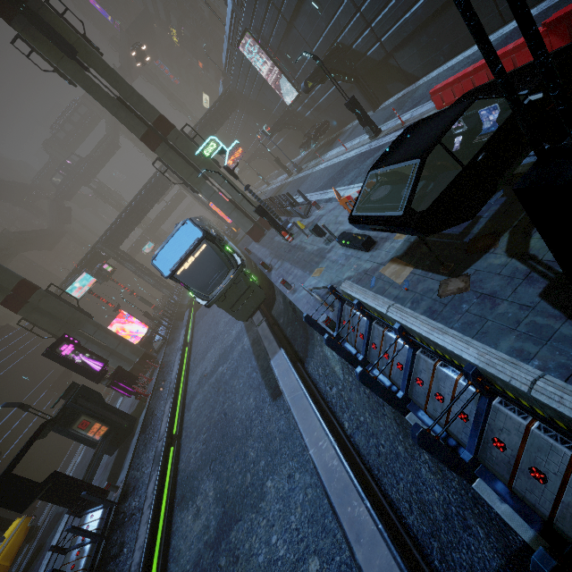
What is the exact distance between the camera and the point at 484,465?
125 inches

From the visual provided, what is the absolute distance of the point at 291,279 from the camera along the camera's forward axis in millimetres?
11961

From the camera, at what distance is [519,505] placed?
2.87 meters

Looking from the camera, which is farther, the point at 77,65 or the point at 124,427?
the point at 77,65

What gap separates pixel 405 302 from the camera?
6137mm

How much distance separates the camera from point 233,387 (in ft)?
39.8

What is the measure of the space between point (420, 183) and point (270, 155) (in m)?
47.3

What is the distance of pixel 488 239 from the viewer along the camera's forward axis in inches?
217

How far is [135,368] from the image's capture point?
854 inches

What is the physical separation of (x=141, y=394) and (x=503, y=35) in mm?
26328

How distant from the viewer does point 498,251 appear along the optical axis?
520 centimetres

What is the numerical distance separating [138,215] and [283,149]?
878 inches

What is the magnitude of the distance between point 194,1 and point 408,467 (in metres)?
71.8

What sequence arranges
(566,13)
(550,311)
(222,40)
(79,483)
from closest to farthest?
1. (550,311)
2. (566,13)
3. (79,483)
4. (222,40)

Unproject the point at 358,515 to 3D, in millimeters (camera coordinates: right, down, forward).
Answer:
(1138, 3582, 4469)

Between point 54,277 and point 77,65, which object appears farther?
point 54,277

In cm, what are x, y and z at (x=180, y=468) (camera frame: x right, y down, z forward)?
(-413, 712, 1115)

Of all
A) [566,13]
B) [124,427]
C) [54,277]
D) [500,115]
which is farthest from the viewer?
[54,277]

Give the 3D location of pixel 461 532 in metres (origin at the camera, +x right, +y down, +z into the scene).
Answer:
(2.32, 3.26, 3.78)

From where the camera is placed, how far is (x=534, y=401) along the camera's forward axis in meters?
2.94

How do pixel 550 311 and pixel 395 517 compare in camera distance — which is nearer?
pixel 550 311

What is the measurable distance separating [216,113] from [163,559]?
42.8m

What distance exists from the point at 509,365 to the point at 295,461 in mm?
5723
